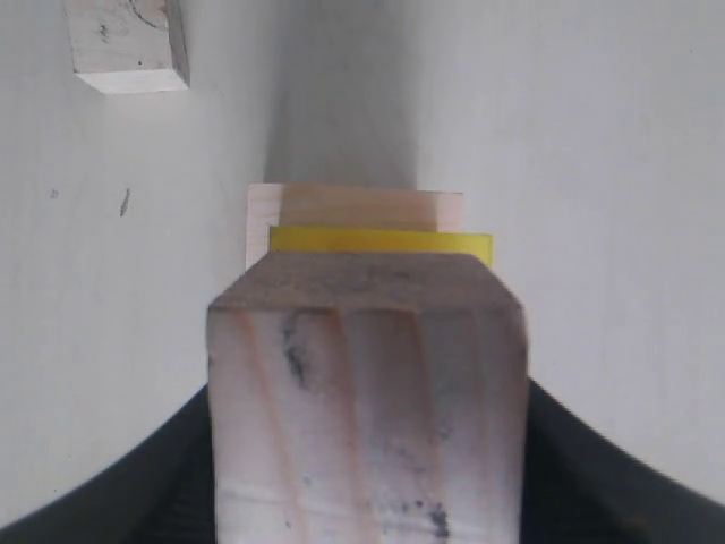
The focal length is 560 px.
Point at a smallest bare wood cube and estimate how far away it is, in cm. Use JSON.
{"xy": [368, 371], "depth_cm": 7.7}
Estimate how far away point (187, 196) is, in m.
0.289
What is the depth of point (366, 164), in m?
0.300
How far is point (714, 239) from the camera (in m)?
0.324
